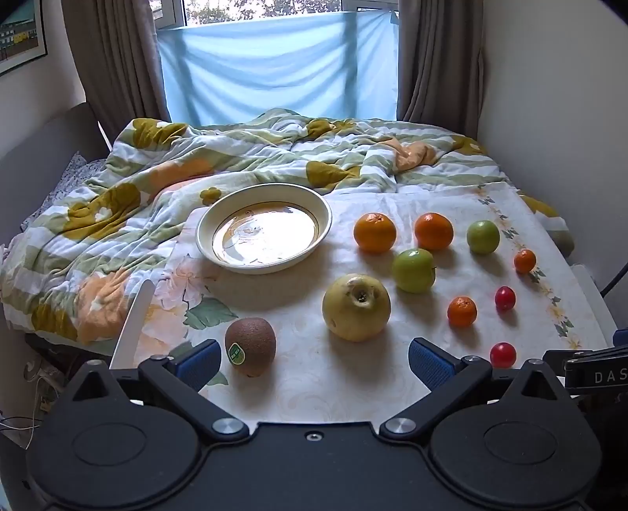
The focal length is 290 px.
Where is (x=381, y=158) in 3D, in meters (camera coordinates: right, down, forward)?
(0.212, -0.368, 0.865)

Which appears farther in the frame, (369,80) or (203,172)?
(369,80)

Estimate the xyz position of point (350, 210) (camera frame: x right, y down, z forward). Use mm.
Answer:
(58, -103, 465)

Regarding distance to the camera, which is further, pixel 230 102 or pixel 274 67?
pixel 230 102

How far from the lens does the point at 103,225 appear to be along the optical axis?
2.573ft

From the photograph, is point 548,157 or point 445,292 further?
point 548,157

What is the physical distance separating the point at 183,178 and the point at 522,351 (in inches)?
40.14

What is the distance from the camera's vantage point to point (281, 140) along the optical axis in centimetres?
107.7

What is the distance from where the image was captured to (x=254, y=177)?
0.842 meters

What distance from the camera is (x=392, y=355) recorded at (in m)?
0.293

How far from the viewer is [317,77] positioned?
1.311 meters

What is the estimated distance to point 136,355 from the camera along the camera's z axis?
0.962ft

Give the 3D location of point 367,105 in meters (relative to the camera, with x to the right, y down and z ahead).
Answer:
(0.302, -0.958, 1.439)

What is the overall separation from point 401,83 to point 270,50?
2.315ft

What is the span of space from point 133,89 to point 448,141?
1.536 metres

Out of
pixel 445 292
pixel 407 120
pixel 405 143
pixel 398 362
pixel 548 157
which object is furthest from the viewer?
pixel 407 120

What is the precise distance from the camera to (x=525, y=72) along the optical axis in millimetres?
732

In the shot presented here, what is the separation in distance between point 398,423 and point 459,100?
1.680 m

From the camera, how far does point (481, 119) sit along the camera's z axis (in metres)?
1.182

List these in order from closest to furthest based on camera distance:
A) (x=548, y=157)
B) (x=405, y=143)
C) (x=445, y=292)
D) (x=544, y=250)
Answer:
(x=445, y=292) → (x=544, y=250) → (x=548, y=157) → (x=405, y=143)

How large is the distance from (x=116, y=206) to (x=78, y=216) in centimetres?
15.1

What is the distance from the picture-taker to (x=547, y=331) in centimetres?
28.9

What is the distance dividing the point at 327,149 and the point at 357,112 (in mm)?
645
